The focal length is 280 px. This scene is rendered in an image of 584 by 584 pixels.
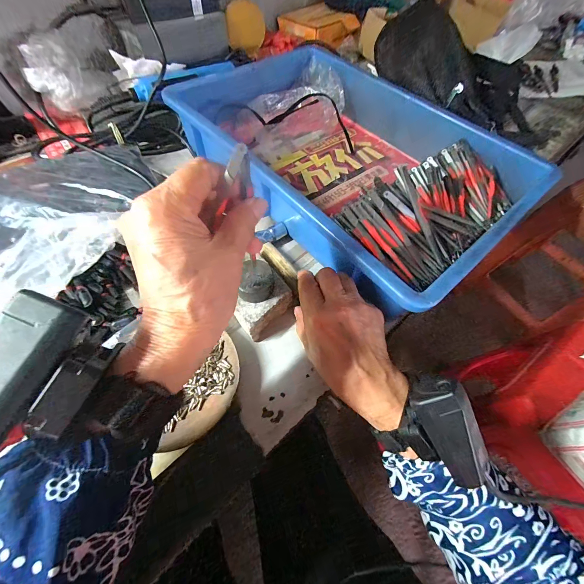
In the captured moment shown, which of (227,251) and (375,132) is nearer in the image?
(227,251)

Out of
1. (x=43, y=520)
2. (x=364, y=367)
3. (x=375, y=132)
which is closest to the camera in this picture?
(x=43, y=520)

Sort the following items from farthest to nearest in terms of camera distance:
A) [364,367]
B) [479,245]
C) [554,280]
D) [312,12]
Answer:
[554,280] → [312,12] → [479,245] → [364,367]

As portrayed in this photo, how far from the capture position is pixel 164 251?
0.465 feet

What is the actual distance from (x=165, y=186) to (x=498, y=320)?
3.654 feet

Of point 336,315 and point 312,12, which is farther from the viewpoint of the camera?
point 312,12

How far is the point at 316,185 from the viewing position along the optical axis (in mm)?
403

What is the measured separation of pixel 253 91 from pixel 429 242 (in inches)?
13.97

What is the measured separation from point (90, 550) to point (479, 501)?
0.262 metres

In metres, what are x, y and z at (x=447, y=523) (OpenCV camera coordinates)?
(0.131, 0.195, 0.238)

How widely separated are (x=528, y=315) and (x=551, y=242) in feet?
1.130

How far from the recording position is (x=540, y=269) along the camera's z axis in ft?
3.662

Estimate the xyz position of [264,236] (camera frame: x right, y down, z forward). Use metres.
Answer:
(-0.032, -0.066, 0.336)

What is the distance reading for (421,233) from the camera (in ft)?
0.915

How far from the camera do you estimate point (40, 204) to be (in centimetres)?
28.2

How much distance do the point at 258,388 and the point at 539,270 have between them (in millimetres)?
1342

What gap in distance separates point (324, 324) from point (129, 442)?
15.4cm

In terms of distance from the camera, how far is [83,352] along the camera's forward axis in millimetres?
127

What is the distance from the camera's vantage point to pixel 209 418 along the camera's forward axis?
235 mm

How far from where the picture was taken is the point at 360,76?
44.1 cm

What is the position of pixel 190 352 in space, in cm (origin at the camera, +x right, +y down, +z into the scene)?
(-5.5, 3.3, 15.2)

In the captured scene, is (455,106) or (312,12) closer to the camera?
(455,106)

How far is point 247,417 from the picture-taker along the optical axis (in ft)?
0.816
